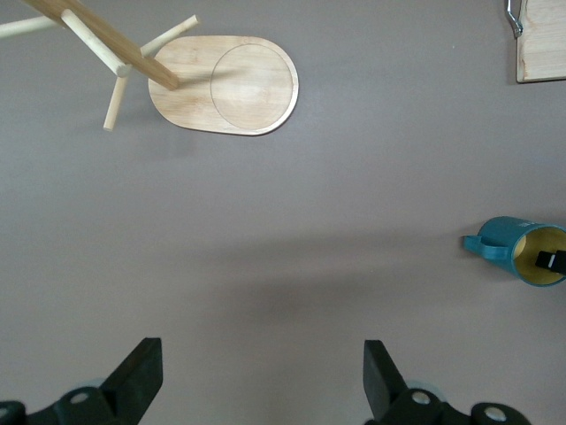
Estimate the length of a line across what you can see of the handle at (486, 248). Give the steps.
True size ≈ 6.8 cm
Edges: (464, 240), (508, 257)
Size in pixels = √((508 − 464)² + (257 − 240)²) = 47 px
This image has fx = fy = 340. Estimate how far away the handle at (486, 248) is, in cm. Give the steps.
Depth = focal length × true size ÷ size in pixels = 340 × 6.8 ÷ 47 = 49.2 cm
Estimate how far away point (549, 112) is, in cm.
49.1
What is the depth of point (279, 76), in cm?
49.0
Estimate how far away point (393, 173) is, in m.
0.512
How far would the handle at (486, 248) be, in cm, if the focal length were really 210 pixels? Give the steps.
Depth = focal length × true size ÷ size in pixels = 210 × 6.8 ÷ 47 = 30.4 cm
